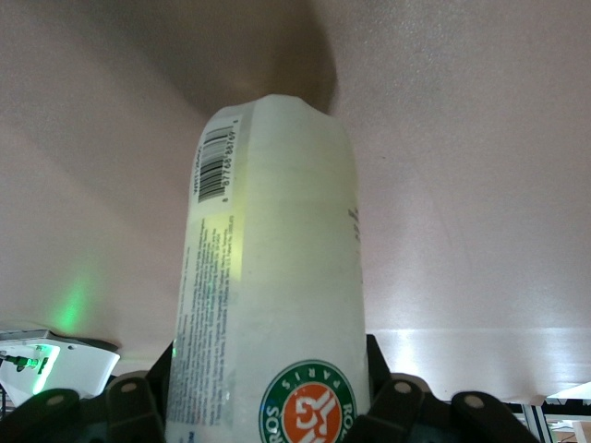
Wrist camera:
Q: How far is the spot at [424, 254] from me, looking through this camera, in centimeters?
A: 31.3 cm
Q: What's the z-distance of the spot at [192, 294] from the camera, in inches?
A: 4.7 in
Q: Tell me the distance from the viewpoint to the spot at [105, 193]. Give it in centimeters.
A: 25.9 cm
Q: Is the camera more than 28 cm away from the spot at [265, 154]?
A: no
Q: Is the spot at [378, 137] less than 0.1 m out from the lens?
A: no
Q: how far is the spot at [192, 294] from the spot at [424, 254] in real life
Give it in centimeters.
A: 24.3 cm
